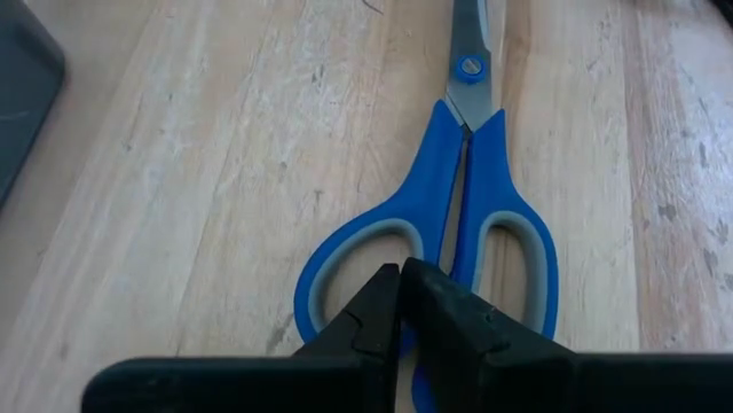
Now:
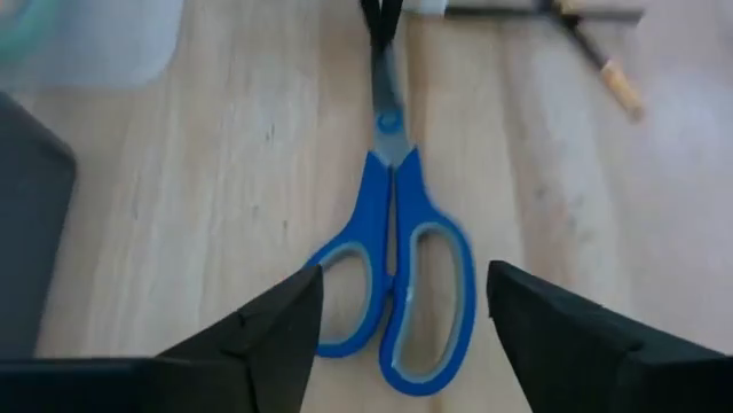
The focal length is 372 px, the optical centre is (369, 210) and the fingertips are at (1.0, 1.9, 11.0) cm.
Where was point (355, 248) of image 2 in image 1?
[402, 225]
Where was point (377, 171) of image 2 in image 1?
[446, 125]
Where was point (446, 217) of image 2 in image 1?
[532, 208]
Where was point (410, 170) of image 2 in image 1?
[491, 135]
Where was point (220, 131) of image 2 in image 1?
[253, 63]
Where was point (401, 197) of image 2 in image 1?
[473, 170]
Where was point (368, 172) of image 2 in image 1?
[433, 126]
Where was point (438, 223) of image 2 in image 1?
[521, 215]
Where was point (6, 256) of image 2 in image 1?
out of view
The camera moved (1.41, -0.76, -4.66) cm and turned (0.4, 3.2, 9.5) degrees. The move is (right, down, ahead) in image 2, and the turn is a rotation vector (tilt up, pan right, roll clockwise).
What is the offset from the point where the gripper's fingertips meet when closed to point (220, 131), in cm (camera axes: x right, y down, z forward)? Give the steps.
Match in image 1: (253, 63)
Lens distortion: small
Without the rotation = (253, 63) rotated by (-0.4, -3.2, -9.5) degrees = (207, 86)
Disparity in y = 86 − 131 = -45 px
Pixels from centre = 86 − 210 = -124 px
Depth = (focal length × move down − pixels from centre × move ahead) ÷ disparity = (372 × (-0.76) − (-124) × (-4.66)) ÷ (-45) = (-282.72 − 577.84) ÷ (-45) = -860.56 ÷ (-45) = 19.1 cm
Right of the camera = (x − centre x) × depth ÷ focal length = (220 − 369) × 19.1 ÷ 372 = -7.7 cm
Down from the camera = (y − centre y) × depth ÷ focal length = (131 − 210) × 19.1 ÷ 372 = -4.1 cm
From the fingertips = (right, down, depth) − fingertips = (-7.7, -4.1, 19.1) − (1.0, 1.9, 11.0) = (-8.7, -6.0, 8.1) cm
Between the fingers? no
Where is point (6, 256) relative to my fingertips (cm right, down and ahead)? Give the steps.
Match in image 1: out of view, so can't triangulate
Depth by eye ≈ 14.0 cm
Right of the camera = (x − centre x) × depth ÷ focal length = (6 − 369) × 14.0 ÷ 372 = -13.7 cm
Down from the camera = (y − centre y) × depth ÷ focal length = (256 − 210) × 14.0 ÷ 372 = 1.7 cm
From the fingertips = (right, down, depth) − fingertips = (-13.7, 1.7, 14.0) − (1.0, 1.9, 11.0) = (-14.7, -0.2, 3.0) cm
Between the fingers? no
